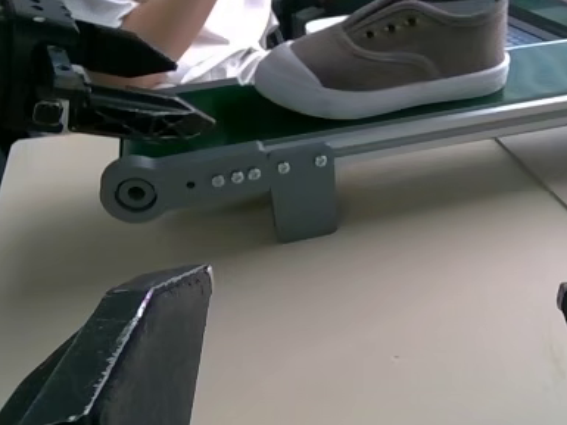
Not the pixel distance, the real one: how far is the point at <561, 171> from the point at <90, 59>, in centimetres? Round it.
35cm
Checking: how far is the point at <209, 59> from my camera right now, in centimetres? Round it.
89cm
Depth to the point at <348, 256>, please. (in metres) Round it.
0.38m
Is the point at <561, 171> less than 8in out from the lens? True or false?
false
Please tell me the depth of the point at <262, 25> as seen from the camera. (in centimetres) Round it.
99cm
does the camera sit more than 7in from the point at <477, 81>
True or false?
true
